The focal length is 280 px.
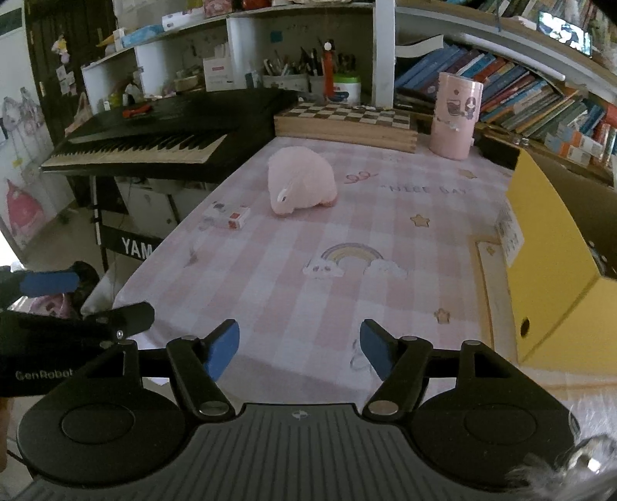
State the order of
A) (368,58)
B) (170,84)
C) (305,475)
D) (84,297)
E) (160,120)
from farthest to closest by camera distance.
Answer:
(84,297) → (170,84) → (368,58) → (160,120) → (305,475)

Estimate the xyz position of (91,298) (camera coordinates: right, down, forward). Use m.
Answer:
(-0.888, 0.181, 1.004)

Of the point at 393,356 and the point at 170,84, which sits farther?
the point at 170,84

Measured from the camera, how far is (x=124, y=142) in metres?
0.63

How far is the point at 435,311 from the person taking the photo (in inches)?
9.42

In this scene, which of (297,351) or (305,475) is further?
(297,351)

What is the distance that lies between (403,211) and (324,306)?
182 mm

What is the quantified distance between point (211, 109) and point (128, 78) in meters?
0.76

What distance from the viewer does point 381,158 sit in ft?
1.53

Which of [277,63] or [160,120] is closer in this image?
[160,120]

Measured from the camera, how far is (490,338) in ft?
0.69

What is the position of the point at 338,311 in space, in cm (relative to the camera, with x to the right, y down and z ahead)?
(3.6, 4.9, 24.9)

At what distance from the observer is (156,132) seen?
0.61 meters

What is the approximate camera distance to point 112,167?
0.57 metres

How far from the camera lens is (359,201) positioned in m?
0.37

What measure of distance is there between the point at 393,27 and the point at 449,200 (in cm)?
40.6

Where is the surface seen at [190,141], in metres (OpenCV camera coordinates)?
(-0.226, -0.243, 0.549)

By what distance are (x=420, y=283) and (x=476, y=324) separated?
0.07 meters

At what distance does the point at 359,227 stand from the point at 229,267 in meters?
0.15

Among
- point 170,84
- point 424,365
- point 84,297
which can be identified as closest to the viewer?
point 424,365

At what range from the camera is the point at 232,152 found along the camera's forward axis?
0.48 meters

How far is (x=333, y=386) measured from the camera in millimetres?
201

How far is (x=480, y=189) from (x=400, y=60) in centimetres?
40.9
